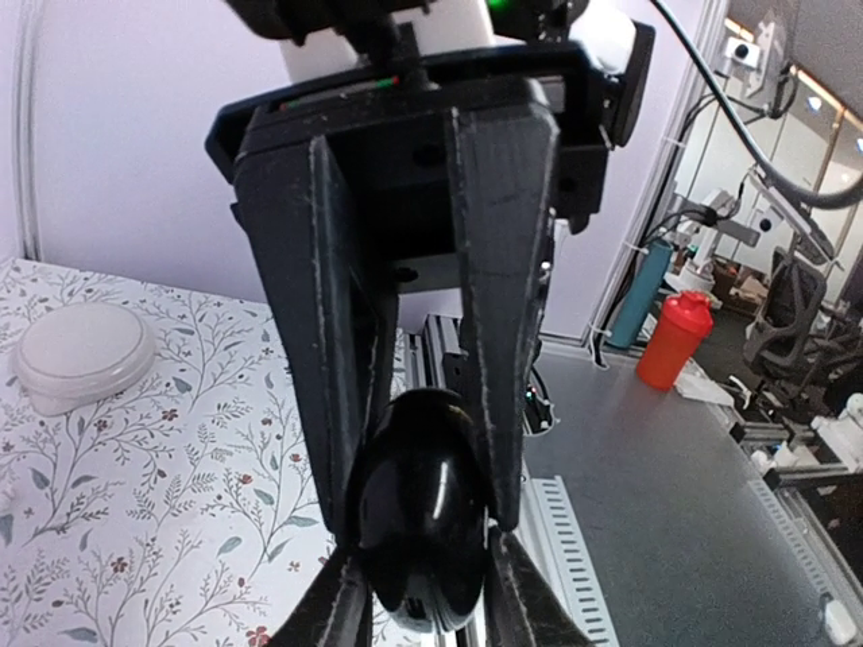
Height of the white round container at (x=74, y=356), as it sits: 2.8 cm
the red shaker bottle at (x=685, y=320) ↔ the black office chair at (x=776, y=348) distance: 203.7 cm
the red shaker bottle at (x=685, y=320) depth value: 64.8 cm
